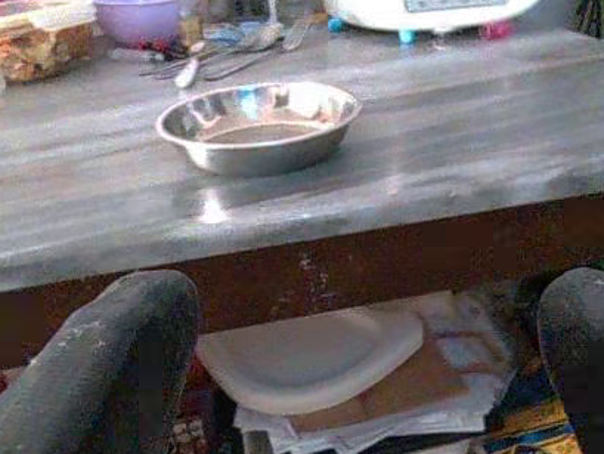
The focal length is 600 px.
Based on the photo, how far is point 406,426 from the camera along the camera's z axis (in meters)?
0.773

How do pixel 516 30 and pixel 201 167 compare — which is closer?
pixel 201 167

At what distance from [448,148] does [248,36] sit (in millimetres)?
417

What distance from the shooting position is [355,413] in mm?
781

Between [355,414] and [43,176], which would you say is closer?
[43,176]

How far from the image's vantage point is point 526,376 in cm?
92.0

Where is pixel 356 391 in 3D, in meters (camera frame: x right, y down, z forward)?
(0.074, 0.223, 0.797)

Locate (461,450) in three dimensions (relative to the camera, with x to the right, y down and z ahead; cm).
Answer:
(22.2, 31.2, 80.5)

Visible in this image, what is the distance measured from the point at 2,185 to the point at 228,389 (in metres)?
0.482

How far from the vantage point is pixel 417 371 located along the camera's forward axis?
2.752 ft

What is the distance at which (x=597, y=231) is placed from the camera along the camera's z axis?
15.12 inches

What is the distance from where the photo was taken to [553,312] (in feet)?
0.306

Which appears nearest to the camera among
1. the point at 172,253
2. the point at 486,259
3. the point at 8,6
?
the point at 172,253

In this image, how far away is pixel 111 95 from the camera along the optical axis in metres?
0.594

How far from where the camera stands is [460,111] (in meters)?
0.466

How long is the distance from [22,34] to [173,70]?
151 mm

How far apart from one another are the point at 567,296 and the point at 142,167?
14.34 inches

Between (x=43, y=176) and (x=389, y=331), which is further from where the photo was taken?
(x=389, y=331)

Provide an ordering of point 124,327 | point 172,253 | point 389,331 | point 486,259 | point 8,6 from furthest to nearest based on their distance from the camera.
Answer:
point 389,331
point 8,6
point 486,259
point 172,253
point 124,327

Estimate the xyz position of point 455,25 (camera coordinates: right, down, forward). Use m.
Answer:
(0.172, -0.225, 0.675)

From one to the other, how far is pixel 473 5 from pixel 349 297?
449 millimetres

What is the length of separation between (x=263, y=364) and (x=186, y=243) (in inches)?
21.09

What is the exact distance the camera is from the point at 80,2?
681mm
